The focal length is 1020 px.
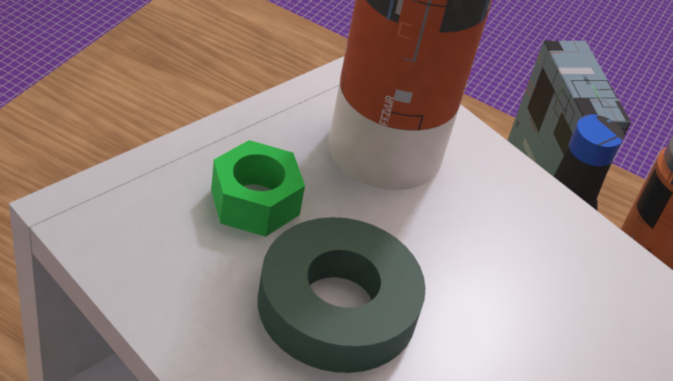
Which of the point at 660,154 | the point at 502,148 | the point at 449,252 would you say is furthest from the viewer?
the point at 660,154

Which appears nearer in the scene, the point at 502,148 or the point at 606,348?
the point at 606,348

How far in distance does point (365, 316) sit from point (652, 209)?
0.449 m

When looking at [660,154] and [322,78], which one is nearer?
[322,78]

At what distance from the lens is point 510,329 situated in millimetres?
455

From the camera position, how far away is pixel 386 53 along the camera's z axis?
0.451m

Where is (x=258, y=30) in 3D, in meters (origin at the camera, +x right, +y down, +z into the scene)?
(-0.080, -0.164, 1.047)

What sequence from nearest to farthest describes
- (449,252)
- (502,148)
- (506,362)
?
(506,362) → (449,252) → (502,148)

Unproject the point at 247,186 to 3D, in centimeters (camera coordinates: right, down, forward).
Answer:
(-4.3, -0.2, 49.3)

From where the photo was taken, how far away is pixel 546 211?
0.512m

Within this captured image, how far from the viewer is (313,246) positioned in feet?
1.463

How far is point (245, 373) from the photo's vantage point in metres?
0.417

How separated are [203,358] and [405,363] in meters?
0.085

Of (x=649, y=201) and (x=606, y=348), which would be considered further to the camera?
(x=649, y=201)

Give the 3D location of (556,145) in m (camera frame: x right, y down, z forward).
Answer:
(0.165, -0.034, 0.763)

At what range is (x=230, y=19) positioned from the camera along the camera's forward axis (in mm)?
1054

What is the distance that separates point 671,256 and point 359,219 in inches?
16.50

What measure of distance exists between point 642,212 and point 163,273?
1.600ft

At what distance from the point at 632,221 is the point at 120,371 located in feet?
1.494

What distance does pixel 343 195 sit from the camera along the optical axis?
0.498 metres

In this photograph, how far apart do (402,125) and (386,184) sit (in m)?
0.040

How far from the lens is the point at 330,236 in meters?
0.452

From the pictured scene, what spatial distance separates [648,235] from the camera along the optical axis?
0.815 metres
